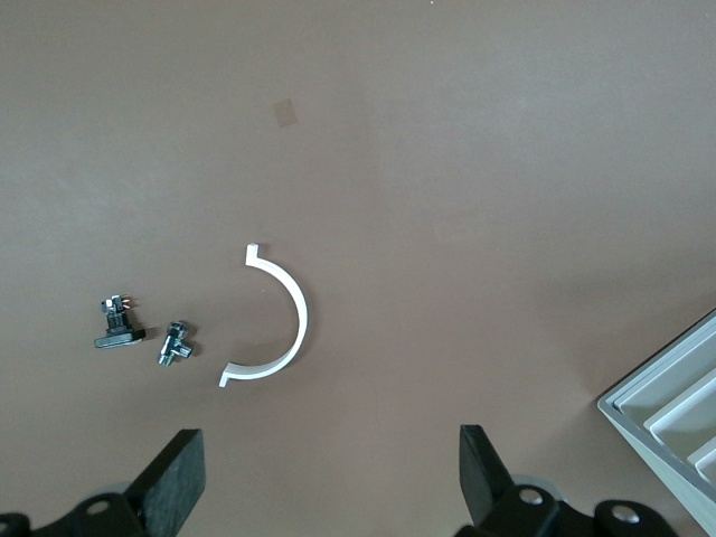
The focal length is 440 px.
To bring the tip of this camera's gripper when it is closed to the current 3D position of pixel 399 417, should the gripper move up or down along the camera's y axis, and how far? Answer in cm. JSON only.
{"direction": "down", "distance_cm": 13.9}

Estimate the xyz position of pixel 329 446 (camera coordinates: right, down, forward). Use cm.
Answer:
(-4.5, 24.5, 61.0)

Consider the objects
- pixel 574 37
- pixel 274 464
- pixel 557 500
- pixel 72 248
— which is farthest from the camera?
pixel 274 464

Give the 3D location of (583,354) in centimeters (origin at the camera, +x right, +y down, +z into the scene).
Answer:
(30.0, 10.9, 58.3)

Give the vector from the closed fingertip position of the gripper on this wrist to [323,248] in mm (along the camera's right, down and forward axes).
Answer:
(-38, -94, 394)

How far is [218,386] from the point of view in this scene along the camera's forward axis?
59.4 cm

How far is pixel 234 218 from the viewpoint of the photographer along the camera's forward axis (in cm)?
55.2

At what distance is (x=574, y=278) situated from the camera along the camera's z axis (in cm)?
56.3

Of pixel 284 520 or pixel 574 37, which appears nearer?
pixel 574 37

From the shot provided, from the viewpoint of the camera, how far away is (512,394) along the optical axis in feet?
1.950

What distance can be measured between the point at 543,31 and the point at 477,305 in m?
0.341

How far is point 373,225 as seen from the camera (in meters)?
0.553

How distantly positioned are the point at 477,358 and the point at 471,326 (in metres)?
0.047

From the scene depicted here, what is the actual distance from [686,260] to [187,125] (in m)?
0.658

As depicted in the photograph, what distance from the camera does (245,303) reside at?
22.55 inches

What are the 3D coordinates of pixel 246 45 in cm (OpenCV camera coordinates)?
(-13.7, -27.2, 51.4)

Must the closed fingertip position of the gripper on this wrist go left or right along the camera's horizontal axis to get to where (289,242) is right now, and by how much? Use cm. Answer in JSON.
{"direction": "left", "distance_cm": 8.2}

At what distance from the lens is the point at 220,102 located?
0.526 m

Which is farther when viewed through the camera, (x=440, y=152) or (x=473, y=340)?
(x=473, y=340)

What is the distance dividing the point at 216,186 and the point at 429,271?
0.291m

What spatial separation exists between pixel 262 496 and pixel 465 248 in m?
0.456

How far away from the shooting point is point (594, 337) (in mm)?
578

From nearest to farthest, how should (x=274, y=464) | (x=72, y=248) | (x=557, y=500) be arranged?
(x=557, y=500) < (x=72, y=248) < (x=274, y=464)

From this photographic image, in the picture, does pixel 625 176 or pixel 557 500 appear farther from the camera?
pixel 625 176

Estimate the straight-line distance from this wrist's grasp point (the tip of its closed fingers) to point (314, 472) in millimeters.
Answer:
509

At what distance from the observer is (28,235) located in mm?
557

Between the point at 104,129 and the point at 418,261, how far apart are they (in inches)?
16.77
